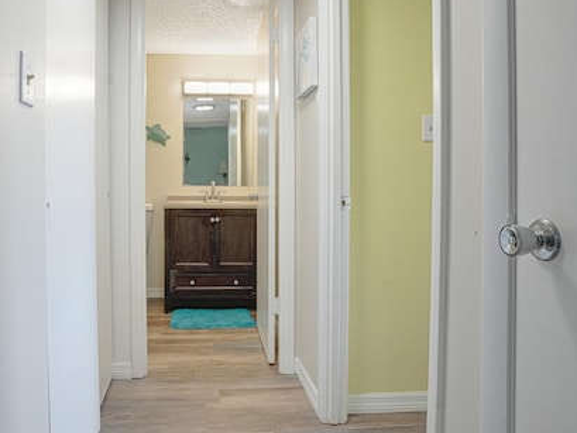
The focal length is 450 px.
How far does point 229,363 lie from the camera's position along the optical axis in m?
2.71

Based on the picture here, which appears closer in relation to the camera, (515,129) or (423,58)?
(515,129)

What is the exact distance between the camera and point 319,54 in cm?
198

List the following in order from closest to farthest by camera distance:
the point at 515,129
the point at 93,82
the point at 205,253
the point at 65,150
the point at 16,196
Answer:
the point at 515,129 < the point at 16,196 < the point at 65,150 < the point at 93,82 < the point at 205,253

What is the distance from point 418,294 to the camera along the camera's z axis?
225cm

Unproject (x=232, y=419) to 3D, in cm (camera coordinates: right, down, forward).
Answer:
(-26, 91, 206)

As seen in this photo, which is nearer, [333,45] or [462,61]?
[462,61]

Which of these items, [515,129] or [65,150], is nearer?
[515,129]

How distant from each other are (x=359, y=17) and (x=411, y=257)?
1.15 meters

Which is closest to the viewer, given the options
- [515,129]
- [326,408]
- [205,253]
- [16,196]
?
[515,129]

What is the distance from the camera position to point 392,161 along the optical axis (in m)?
2.17

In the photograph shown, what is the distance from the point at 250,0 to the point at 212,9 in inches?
12.0

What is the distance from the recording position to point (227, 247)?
3.81m

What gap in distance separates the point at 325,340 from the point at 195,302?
78.5 inches

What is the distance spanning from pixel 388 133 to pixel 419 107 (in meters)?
0.19

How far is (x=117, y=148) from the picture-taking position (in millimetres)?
2411

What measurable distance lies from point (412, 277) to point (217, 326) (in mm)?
1705

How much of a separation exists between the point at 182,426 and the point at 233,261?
1.93m

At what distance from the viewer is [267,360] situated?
2.77 m

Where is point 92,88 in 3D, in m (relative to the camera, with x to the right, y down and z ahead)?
(-0.80, -0.52, 1.73)

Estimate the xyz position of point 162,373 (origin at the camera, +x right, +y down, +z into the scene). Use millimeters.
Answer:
(-720, 887, 2533)

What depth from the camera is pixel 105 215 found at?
2214mm

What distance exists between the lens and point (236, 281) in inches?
151
